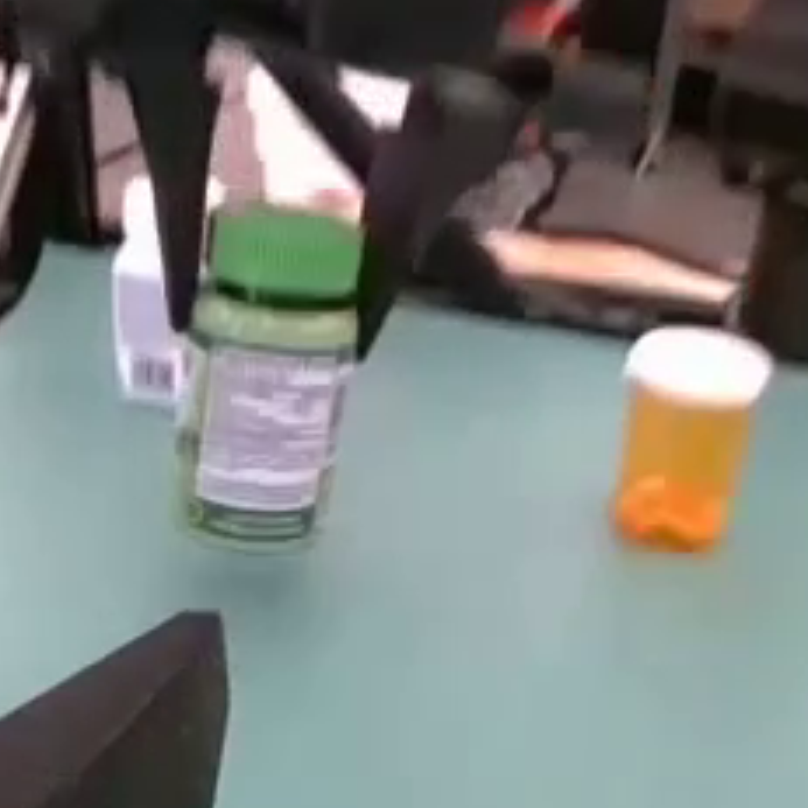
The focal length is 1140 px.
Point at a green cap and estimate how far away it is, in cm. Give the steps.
Position in the image: (285, 250)
Edges: (211, 250), (362, 250)
Apparent span = 362 - 211 = 151 px
Actual span: about 4.0 cm
Depth = focal length * actual span / apparent span = 1140 * 4.0 / 151 = 30.2 cm
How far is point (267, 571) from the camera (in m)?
0.36
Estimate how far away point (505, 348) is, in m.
0.52
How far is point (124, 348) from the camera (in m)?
0.45
